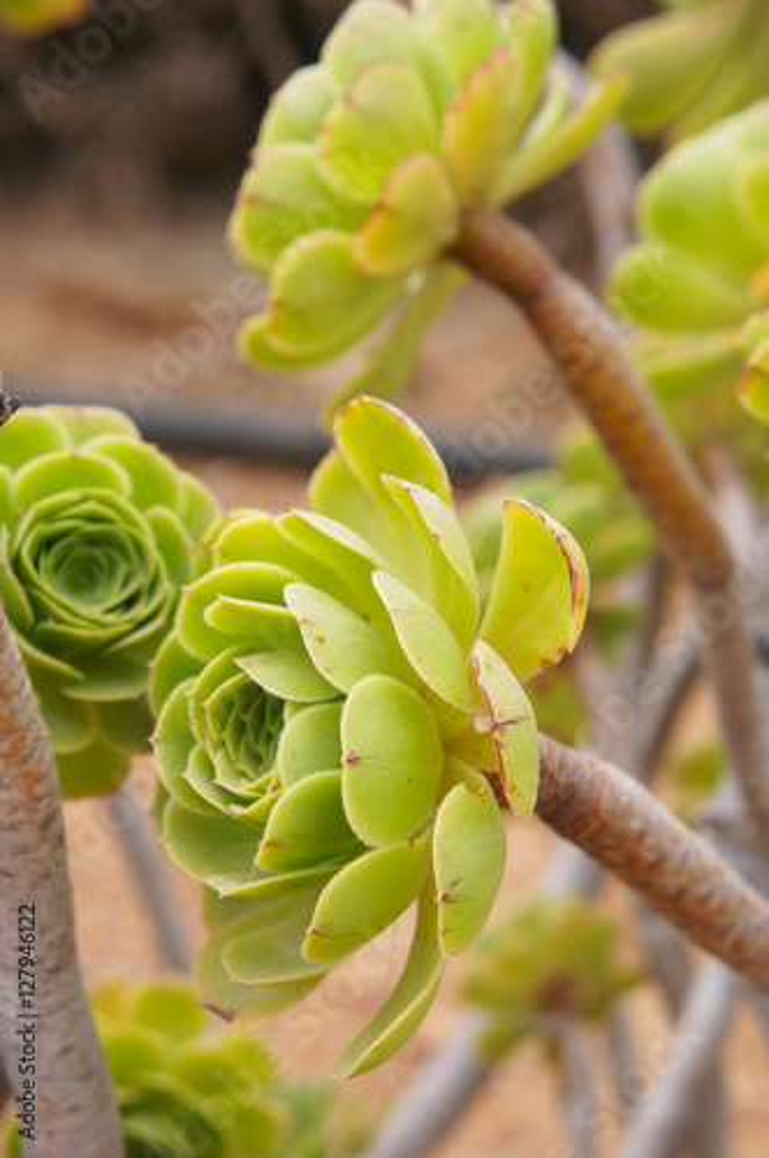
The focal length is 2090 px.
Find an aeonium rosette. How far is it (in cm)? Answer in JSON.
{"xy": [355, 723], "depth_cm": 45.2}
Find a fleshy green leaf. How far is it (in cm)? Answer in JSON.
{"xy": [466, 858], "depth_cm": 45.1}
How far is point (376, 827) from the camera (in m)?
0.457
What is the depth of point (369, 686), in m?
0.459
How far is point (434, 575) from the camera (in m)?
0.495
